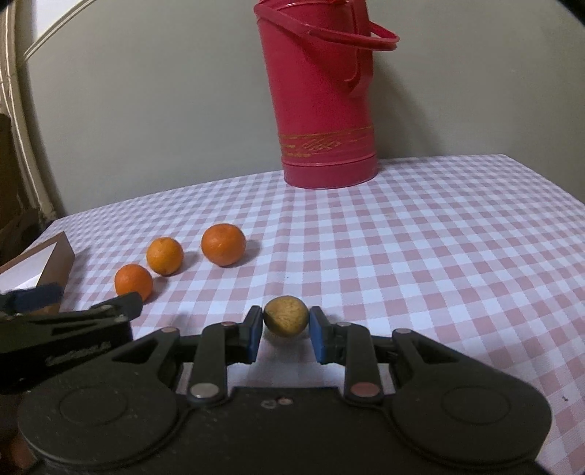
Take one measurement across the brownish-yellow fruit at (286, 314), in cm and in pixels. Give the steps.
Physical span ≈ 2.2 cm
Endpoints: (286, 295), (286, 337)
Apparent span = 337 − 295 = 42 px
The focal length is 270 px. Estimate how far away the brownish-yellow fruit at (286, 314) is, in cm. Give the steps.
Depth = focal length × physical span / apparent span = 270 × 2.2 / 42 = 14.1 cm
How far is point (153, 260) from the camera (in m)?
0.242
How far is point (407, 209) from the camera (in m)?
0.290
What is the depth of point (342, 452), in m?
0.039
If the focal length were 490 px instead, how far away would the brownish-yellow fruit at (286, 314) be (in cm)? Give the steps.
Depth = focal length × physical span / apparent span = 490 × 2.2 / 42 = 25.7 cm
